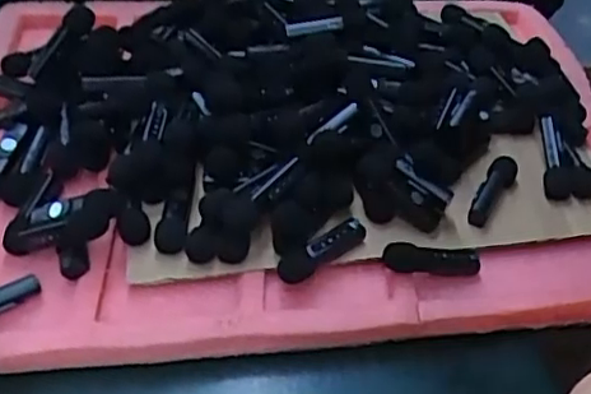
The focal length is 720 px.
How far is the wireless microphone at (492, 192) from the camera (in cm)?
51.1
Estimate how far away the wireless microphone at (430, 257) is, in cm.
47.1
